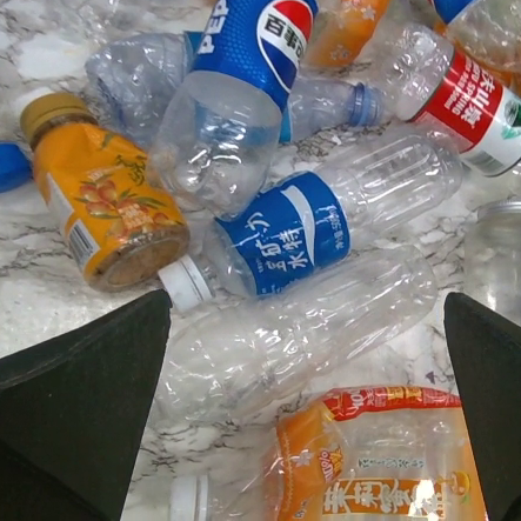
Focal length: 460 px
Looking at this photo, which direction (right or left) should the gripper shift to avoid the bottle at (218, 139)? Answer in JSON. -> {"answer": "right"}
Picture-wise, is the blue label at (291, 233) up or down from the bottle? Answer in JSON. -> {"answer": "down"}
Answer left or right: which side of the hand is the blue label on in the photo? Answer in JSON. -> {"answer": "left"}
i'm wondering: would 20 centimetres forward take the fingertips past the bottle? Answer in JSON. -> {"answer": true}
